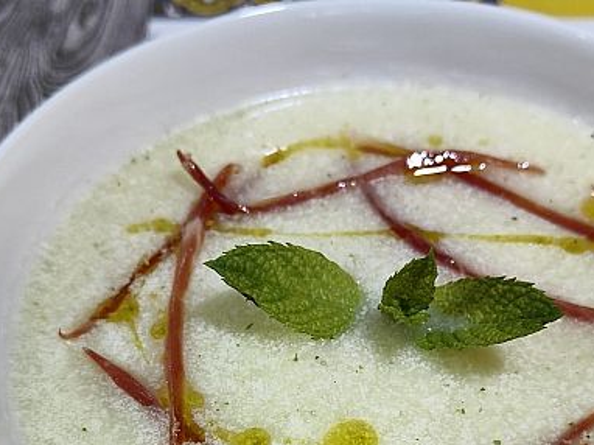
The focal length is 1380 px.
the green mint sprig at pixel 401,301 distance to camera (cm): 24.3
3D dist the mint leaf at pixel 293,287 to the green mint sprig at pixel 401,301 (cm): 1.9
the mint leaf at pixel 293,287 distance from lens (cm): 24.0
